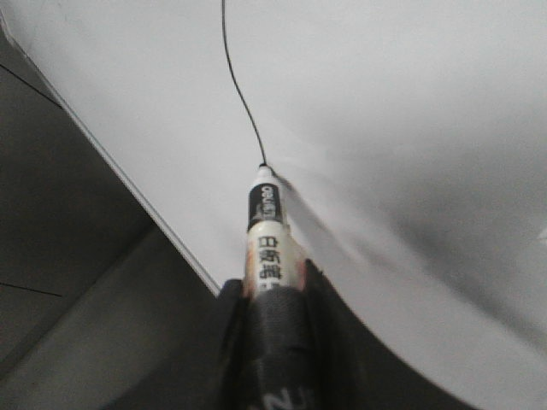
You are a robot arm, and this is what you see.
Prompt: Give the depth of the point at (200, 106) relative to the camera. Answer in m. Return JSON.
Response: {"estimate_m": 0.228}

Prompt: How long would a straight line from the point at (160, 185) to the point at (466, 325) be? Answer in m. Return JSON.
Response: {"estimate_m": 0.268}

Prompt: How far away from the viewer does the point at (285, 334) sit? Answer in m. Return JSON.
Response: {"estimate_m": 0.085}

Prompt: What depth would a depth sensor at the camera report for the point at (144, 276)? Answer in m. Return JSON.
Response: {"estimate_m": 1.262}

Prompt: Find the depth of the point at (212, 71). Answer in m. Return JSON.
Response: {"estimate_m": 0.202}

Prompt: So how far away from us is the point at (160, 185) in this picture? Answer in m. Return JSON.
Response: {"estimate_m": 0.354}

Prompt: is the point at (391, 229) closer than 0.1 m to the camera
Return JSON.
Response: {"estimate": false}

